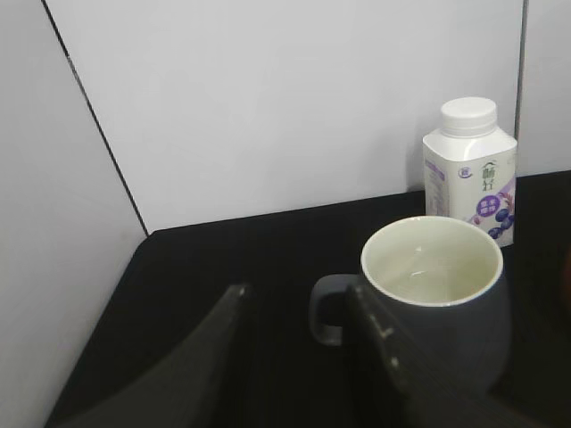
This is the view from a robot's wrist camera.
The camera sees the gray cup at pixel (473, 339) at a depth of 23 cm.
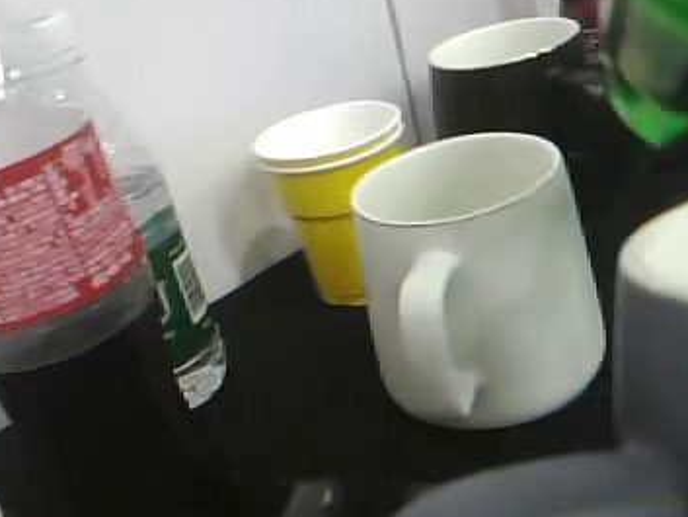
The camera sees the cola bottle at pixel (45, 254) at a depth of 26 cm.
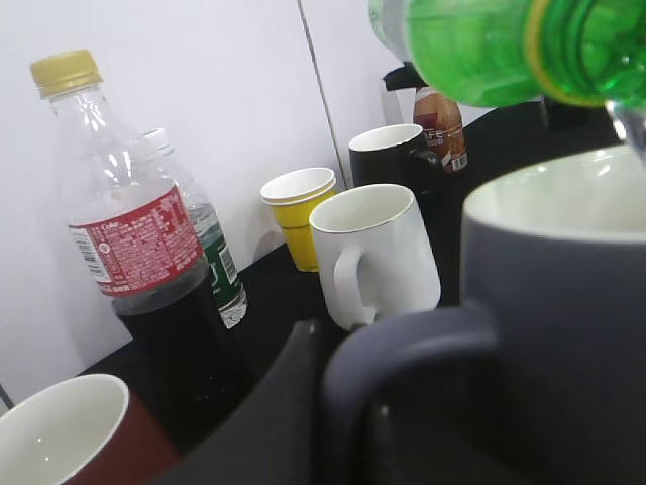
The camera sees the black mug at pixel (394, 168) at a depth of 52 cm.
